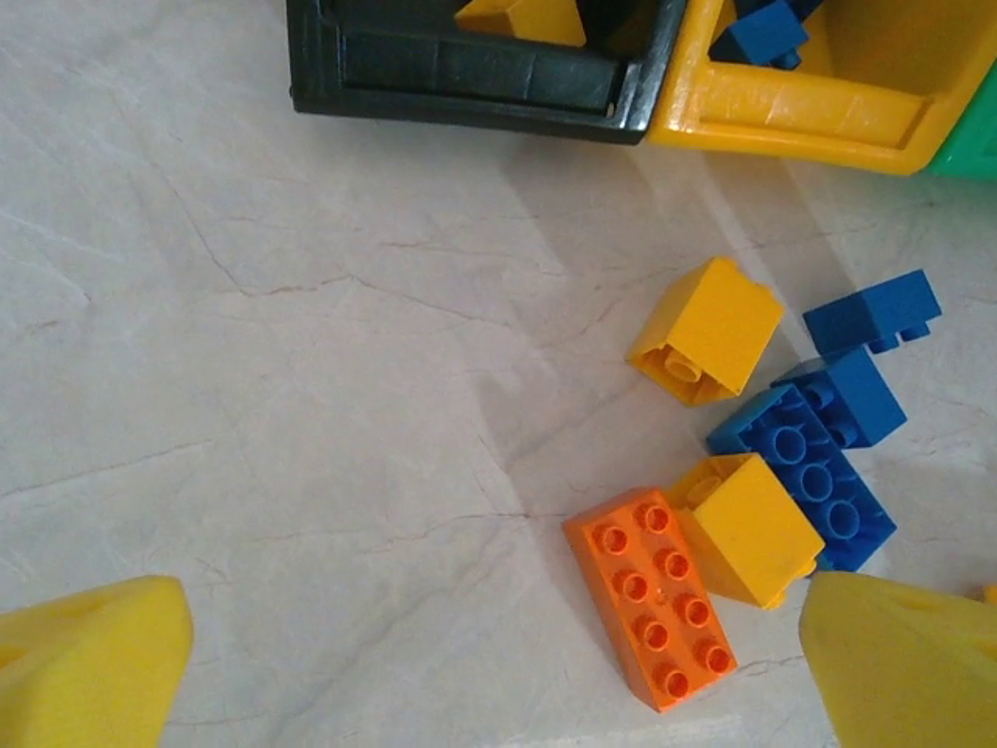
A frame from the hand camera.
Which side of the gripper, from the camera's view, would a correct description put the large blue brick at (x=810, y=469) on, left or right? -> Right.
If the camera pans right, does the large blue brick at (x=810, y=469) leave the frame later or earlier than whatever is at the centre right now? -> Later.
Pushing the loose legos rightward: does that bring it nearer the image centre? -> No.
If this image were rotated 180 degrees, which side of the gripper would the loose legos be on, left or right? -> Left.
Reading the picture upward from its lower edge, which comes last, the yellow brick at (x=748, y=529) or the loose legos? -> The loose legos.
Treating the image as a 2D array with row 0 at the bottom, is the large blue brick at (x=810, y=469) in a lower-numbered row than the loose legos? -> Yes.
